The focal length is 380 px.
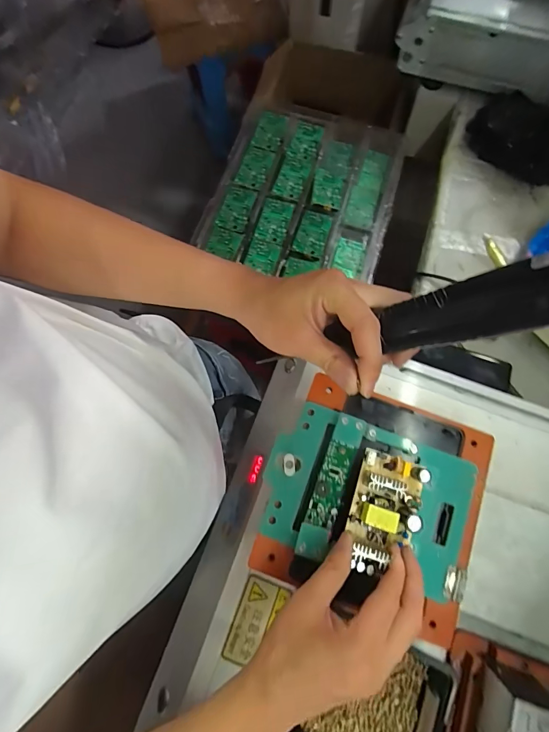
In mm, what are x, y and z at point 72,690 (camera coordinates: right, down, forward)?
(-201, 320, 449)

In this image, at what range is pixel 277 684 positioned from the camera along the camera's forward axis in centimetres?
30.0

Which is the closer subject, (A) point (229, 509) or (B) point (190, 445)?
(B) point (190, 445)

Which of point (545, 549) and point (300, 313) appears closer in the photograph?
point (300, 313)

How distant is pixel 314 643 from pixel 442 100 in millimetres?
939

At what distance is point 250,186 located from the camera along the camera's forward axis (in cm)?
76.3

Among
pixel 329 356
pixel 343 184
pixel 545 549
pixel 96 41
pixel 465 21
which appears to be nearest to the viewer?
pixel 329 356

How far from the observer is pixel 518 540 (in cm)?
41.6

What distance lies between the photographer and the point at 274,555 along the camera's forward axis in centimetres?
39.0

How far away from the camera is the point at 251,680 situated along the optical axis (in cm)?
31.0

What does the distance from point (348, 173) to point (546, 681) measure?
836mm

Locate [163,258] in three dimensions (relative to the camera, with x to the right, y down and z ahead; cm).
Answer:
(-9.6, -9.9, 33.6)

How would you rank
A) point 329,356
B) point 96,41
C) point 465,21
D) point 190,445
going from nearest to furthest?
point 329,356 < point 190,445 < point 465,21 < point 96,41

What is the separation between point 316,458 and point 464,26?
0.76 meters

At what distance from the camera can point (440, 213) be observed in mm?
664

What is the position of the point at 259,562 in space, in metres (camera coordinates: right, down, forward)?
(-0.012, 0.183, 0.395)

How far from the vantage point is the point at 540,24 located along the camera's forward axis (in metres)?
0.57

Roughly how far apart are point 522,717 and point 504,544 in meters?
0.13

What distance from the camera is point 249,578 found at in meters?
0.45

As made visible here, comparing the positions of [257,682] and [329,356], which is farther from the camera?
[257,682]

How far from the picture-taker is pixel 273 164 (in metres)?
0.77

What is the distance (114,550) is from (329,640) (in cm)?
16.4

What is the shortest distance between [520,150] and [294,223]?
435mm
